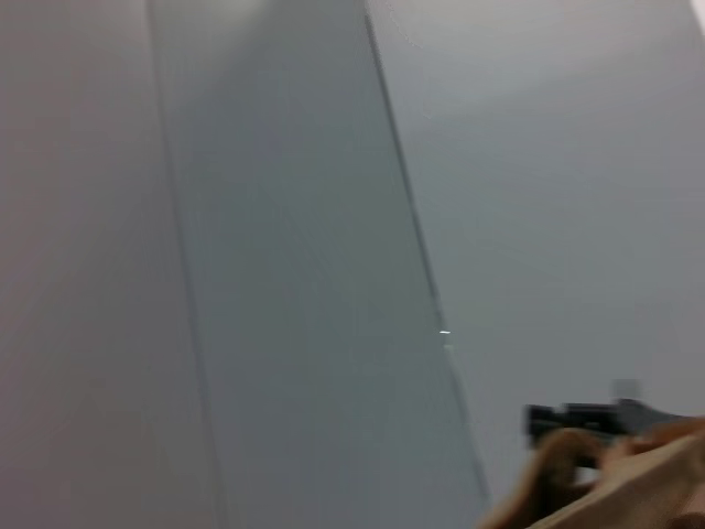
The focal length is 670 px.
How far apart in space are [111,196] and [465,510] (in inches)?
25.94

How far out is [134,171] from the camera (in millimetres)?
636

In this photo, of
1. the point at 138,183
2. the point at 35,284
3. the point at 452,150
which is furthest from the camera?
the point at 452,150

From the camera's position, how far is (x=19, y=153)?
1.738 feet

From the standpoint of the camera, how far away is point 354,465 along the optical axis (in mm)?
771

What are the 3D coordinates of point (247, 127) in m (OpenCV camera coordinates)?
(-0.121, -0.174, 0.832)

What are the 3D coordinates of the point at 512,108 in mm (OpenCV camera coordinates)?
(253, -240, 1020)

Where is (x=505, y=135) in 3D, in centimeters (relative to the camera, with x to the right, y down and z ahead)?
(24.3, -20.2, 102.5)

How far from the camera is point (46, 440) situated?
476 millimetres

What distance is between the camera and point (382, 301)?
0.954 metres

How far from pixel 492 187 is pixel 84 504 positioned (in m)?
0.745

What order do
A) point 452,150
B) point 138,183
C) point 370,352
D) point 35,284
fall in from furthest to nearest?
point 452,150, point 370,352, point 138,183, point 35,284

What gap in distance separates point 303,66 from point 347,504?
60.4 cm

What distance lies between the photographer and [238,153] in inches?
31.60

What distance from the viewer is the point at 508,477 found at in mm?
979

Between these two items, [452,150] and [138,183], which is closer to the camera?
[138,183]

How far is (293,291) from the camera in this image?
786 millimetres

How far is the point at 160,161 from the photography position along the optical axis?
0.677 m

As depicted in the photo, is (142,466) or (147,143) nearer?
(142,466)

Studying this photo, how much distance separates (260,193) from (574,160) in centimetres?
46.2

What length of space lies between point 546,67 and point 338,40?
12.85 inches

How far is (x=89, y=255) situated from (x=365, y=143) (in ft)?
1.908

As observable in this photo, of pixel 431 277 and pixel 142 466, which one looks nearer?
pixel 142 466
